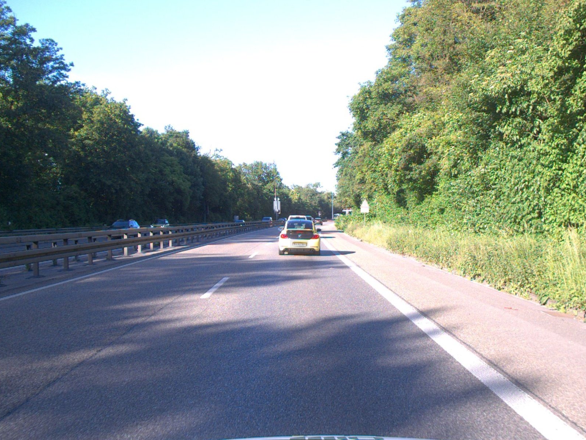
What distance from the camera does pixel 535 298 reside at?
39.8 feet

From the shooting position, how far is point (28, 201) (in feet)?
172

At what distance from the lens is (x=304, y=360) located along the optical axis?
6.40 m

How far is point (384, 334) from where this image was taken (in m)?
8.00

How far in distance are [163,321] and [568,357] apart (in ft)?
18.0

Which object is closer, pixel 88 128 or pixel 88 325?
pixel 88 325

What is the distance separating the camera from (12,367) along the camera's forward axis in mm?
6082

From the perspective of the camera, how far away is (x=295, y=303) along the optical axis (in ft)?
35.7

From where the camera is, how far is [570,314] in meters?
10.1

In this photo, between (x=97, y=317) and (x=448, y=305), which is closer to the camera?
(x=97, y=317)

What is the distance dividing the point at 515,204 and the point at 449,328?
12.7 metres

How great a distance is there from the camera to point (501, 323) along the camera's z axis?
28.8 feet

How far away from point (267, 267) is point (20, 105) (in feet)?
131

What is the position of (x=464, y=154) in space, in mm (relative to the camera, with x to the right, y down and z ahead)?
(7757, -2835, 26542)

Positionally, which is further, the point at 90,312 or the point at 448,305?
the point at 448,305

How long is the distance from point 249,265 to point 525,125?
33.4ft

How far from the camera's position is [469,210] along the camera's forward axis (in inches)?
1053

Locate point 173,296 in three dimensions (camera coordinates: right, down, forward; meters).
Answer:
(-2.32, 1.41, 11.51)

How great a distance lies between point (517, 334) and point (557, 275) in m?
4.04

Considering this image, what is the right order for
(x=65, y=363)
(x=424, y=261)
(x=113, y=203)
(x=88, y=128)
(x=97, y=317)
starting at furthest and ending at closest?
(x=113, y=203) → (x=88, y=128) → (x=424, y=261) → (x=97, y=317) → (x=65, y=363)

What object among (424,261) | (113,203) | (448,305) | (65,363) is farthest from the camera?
(113,203)

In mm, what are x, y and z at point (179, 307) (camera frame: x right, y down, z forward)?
(-1916, 1410, 10072)

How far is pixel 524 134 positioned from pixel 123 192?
174ft
